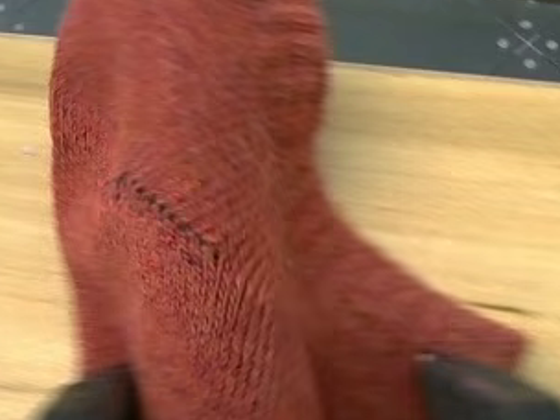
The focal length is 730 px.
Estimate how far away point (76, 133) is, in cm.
11.7
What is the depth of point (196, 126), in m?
0.096
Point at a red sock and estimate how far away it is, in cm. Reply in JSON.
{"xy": [271, 336], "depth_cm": 8.7}
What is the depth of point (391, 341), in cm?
11.1
